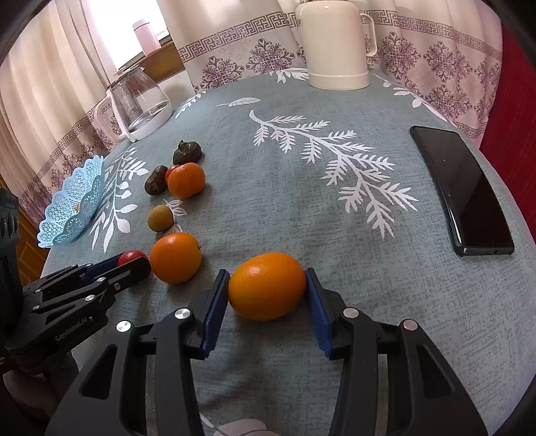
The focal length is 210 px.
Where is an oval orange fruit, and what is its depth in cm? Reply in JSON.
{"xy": [267, 286], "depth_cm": 9.8}
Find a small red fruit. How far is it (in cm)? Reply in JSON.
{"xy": [127, 256], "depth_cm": 14.9}
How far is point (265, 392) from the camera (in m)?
0.084
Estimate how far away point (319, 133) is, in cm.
22.0
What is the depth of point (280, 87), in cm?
36.1
